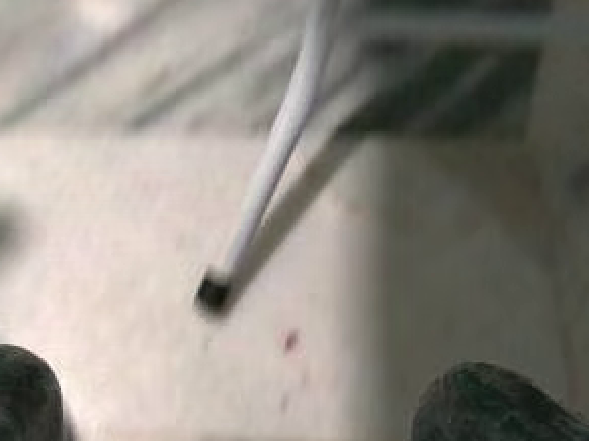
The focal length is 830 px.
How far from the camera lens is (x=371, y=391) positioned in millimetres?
700

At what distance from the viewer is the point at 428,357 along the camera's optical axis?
717 mm

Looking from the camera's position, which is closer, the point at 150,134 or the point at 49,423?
the point at 49,423

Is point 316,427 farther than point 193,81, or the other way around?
point 193,81

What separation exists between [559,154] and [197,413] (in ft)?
1.373

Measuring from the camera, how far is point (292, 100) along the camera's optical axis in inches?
27.19

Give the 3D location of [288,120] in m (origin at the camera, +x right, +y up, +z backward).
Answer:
(-0.007, 0.081, -0.691)

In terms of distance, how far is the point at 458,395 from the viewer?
9.3 cm

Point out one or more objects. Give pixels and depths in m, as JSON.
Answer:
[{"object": "floor", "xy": [134, 306], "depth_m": 0.716}]

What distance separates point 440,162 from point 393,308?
156 millimetres

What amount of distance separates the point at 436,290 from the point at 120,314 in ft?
0.918

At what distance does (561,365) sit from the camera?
72.4 centimetres

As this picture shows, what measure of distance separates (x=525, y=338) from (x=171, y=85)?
1.327 feet

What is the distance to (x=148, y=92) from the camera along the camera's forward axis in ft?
2.663

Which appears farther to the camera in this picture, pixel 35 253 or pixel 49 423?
pixel 35 253

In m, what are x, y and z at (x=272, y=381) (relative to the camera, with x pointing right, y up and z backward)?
(-0.019, -0.138, -0.697)

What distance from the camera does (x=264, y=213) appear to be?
698 millimetres

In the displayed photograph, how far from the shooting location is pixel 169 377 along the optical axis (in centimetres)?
69.1
